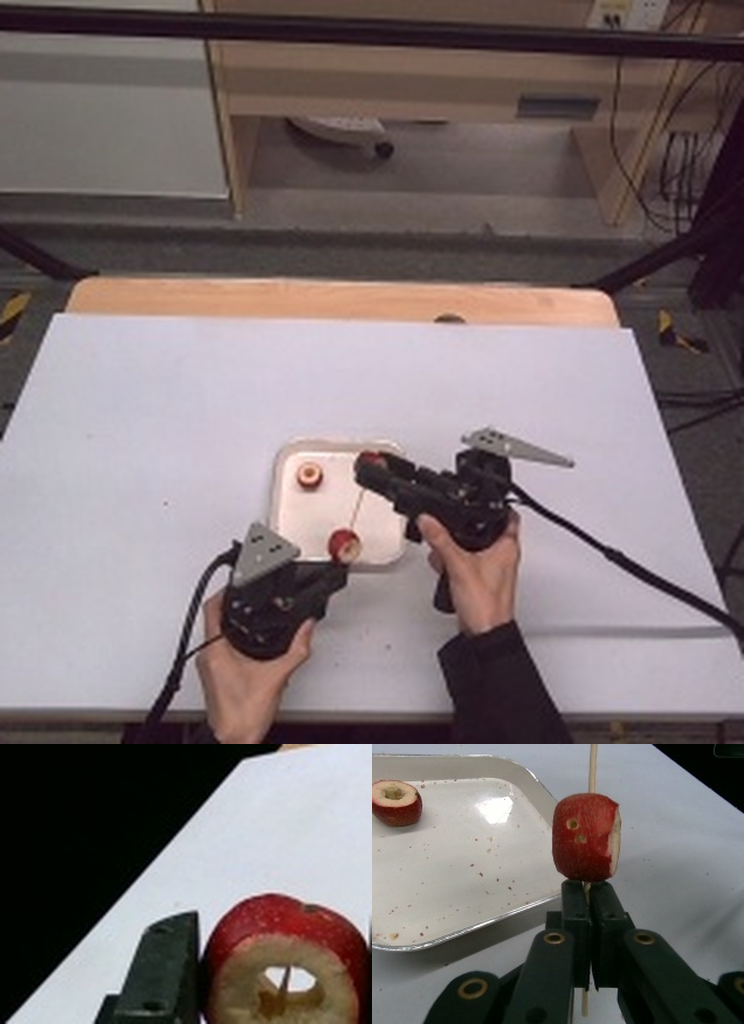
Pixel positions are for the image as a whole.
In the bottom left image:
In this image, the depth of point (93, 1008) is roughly 0.43m.
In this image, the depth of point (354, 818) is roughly 0.40m.
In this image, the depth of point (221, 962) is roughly 0.08m.
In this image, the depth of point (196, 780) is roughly 1.40m.
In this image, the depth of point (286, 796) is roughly 0.49m.
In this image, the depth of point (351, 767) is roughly 0.46m.
